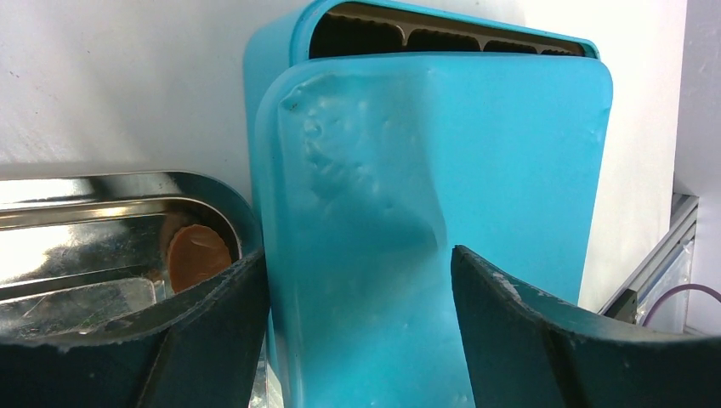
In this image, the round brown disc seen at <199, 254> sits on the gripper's left.
